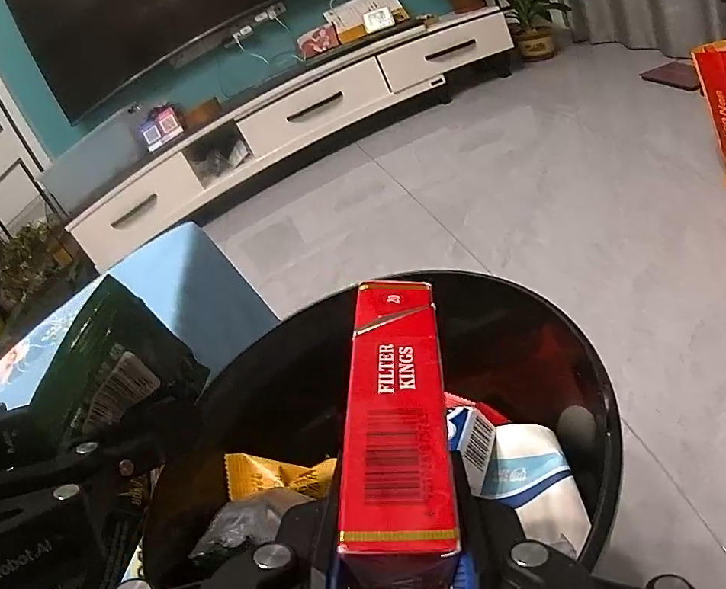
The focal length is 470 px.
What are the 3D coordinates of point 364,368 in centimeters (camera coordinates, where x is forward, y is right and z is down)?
(11.5, 0.0, 1.8)

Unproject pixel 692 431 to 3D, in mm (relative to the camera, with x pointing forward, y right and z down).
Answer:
(490, 433, 171)

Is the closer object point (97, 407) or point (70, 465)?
point (70, 465)

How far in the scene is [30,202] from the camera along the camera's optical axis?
1841mm

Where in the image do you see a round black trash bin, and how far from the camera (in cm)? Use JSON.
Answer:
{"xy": [602, 386], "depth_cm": 14.3}

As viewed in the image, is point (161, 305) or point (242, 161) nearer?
point (161, 305)

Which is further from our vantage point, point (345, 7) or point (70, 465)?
point (345, 7)

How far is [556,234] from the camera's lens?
92.3 cm

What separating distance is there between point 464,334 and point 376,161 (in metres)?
1.466

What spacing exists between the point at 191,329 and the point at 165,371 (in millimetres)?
236

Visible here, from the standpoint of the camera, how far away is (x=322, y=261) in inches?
48.53

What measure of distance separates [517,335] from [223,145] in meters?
1.807

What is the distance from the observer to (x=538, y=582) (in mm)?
63

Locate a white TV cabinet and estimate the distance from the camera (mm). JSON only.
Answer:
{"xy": [297, 120], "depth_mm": 1760}

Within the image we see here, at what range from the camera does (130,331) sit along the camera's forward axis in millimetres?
140

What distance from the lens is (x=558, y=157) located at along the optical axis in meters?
1.177

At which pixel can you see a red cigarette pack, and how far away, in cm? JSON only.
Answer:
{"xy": [399, 431], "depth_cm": 9.8}

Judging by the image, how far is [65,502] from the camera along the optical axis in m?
0.078

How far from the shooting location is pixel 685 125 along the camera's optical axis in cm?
107.3

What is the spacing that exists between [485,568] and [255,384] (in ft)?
0.714
